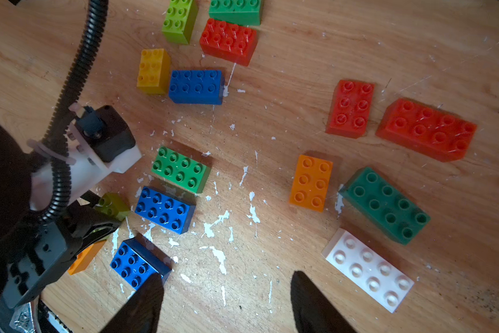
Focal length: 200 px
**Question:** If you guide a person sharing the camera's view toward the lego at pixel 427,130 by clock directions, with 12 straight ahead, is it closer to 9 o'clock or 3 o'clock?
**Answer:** 3 o'clock

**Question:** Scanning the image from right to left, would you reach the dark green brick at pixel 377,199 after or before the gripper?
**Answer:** before

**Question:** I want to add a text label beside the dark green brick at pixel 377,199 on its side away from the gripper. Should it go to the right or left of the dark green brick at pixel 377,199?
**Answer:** right

